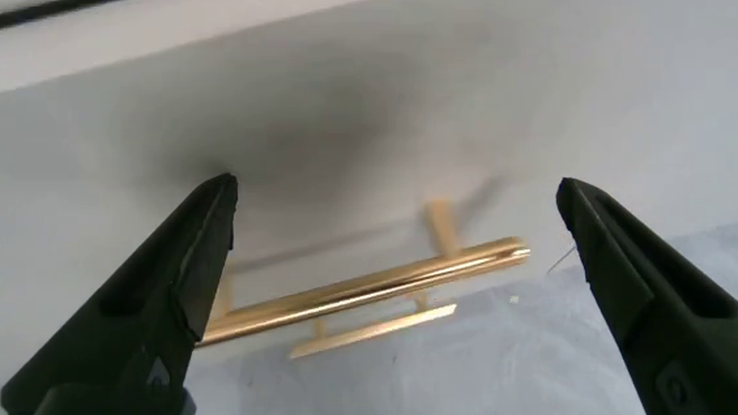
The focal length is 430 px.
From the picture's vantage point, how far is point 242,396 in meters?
0.602

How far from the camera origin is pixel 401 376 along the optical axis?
58.5 centimetres

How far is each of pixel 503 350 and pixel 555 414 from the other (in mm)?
96

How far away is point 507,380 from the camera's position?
0.565 m

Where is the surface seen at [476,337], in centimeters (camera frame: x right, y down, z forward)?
(14.6, 17.7, 58.8)

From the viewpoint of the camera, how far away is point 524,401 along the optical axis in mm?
555

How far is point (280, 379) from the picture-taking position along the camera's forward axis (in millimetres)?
601

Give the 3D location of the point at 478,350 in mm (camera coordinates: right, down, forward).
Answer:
(148, 193, 582)

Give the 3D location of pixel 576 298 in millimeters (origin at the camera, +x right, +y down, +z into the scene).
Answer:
(283, 124, 585)

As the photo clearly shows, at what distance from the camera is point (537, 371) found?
1.847 feet

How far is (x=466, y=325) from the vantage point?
59.6 centimetres

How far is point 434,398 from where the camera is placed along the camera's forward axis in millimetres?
571

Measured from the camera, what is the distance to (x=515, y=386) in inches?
22.10
